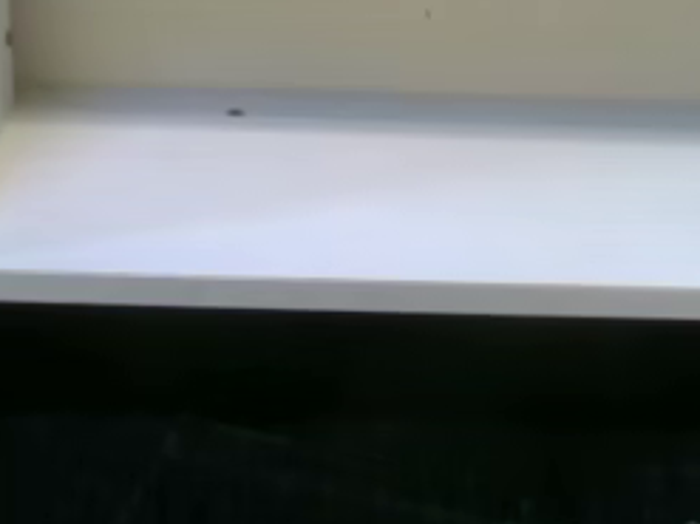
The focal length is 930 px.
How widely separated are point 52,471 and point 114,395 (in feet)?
0.17

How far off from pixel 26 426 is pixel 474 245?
0.19 m

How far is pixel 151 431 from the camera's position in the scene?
14.46 inches

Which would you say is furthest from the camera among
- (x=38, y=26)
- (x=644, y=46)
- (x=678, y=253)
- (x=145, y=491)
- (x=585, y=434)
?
(x=644, y=46)

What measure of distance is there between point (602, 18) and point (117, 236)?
11.70 inches

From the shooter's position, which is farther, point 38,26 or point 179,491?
point 38,26

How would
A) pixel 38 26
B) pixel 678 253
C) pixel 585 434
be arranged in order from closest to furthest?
pixel 678 253 → pixel 585 434 → pixel 38 26

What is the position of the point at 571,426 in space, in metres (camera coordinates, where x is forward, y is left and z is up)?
(0.401, -0.089, -0.067)

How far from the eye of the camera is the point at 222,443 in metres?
0.37

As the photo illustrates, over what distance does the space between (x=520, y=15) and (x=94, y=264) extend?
28.3 cm

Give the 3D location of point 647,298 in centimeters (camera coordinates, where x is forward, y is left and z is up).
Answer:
(33.5, -10.0, -1.2)

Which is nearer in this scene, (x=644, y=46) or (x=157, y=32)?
(x=157, y=32)

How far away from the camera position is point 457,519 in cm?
34.5

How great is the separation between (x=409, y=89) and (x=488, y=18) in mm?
53

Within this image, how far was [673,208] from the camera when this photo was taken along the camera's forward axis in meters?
0.41

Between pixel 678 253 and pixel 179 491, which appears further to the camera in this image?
pixel 678 253

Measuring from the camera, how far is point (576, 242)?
36.3 centimetres

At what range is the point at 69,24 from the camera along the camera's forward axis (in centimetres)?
45.4

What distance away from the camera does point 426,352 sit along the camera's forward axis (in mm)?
438

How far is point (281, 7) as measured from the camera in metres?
0.47

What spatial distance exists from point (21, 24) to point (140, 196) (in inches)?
6.09

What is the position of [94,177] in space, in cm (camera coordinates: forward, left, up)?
(37.2, 10.6, 3.5)

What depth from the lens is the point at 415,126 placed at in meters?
0.46
